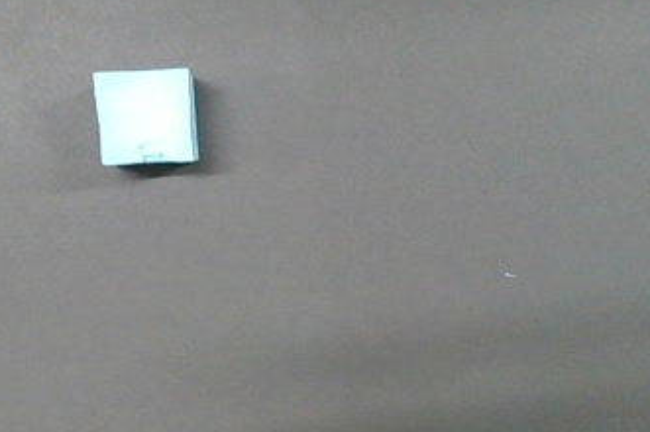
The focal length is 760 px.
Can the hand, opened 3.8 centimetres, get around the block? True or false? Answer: false
